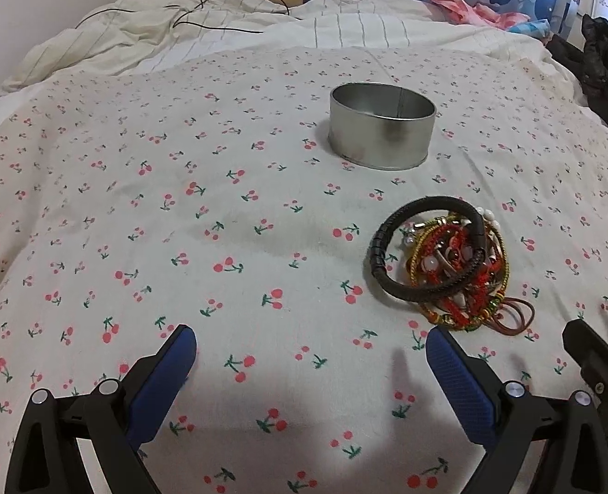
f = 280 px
Is the spot at pixel 399,164 further away from the camera than the spot at pixel 219,276?
A. Yes
B. No
A
What depth does the camera see the spot at pixel 517,268 at?
A. 288mm
B. 163mm
B
how far apart the spot at pixel 316,272 and the spot at pixel 259,114
A. 96mm
B. 45mm
C. 21mm
D. 207mm
D
Can you tell how far the spot at pixel 259,114 is from the camera?
A. 286mm
B. 432mm
A
Which is closer to the camera if you compare the spot at pixel 518,73 and the spot at pixel 484,267?
A. the spot at pixel 484,267
B. the spot at pixel 518,73
A
If I'm looking through this camera, how far away is the spot at pixel 316,272?
A. 169mm
B. 313mm
C. 582mm
D. 91mm
A
Distance from the spot at pixel 484,267 to the spot at pixel 219,276?
A. 160mm
B. 54mm
C. 93mm
A
